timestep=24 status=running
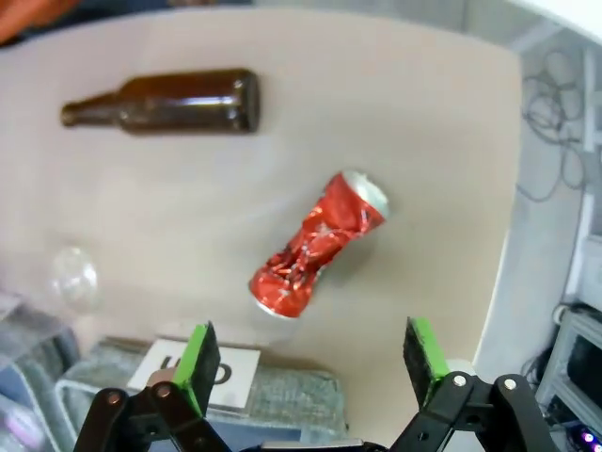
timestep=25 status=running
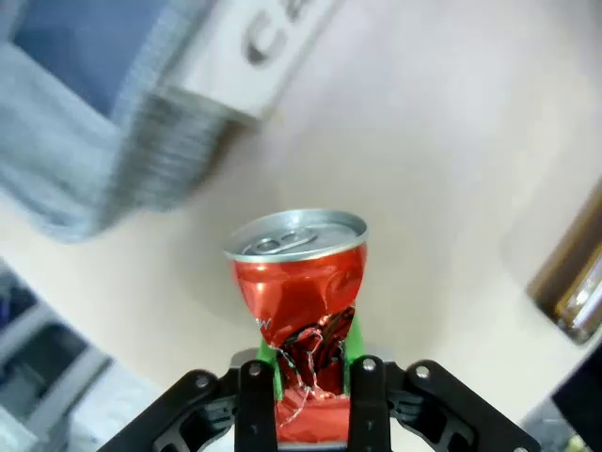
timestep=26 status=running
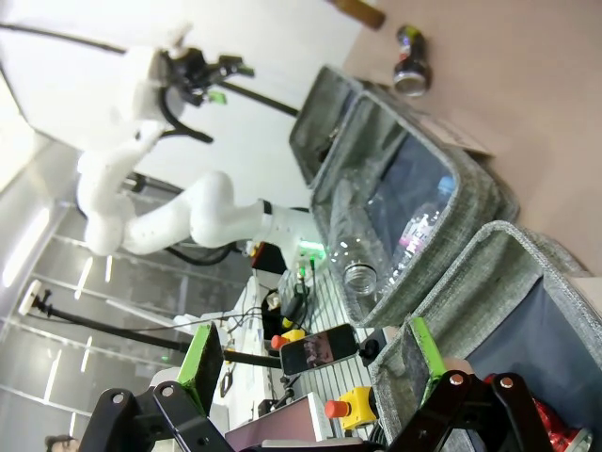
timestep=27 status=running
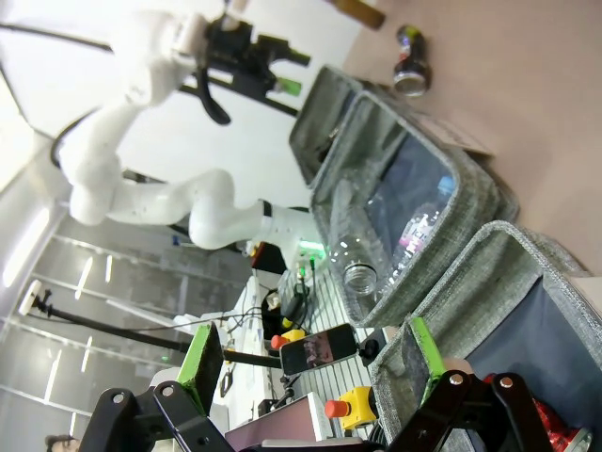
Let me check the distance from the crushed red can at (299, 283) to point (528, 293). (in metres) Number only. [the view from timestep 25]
0.185
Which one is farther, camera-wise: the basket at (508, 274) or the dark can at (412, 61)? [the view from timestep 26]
dark can
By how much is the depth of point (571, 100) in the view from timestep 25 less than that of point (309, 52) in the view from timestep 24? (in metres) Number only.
0.115
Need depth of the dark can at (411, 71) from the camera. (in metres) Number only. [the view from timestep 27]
0.510
